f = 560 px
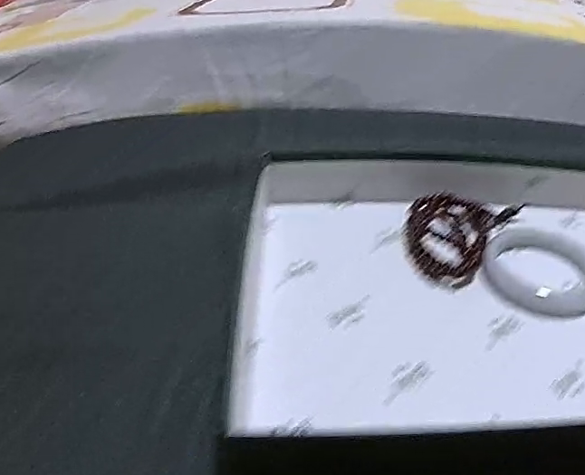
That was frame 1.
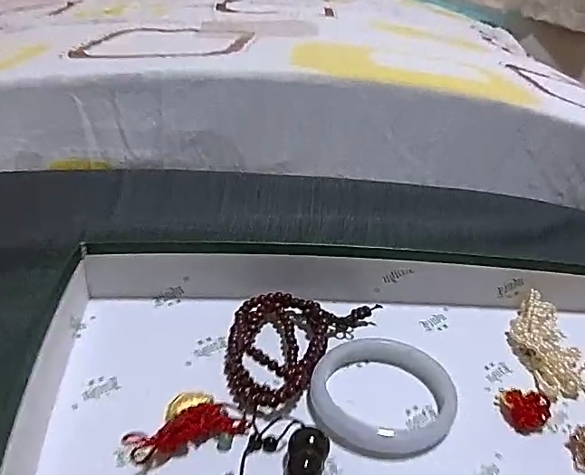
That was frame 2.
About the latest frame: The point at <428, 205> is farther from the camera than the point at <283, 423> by 232 millimeters.
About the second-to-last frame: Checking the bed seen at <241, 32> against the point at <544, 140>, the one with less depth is the point at <544, 140>.
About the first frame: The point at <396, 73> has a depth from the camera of 543 millimeters.
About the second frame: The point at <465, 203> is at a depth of 479 millimeters.
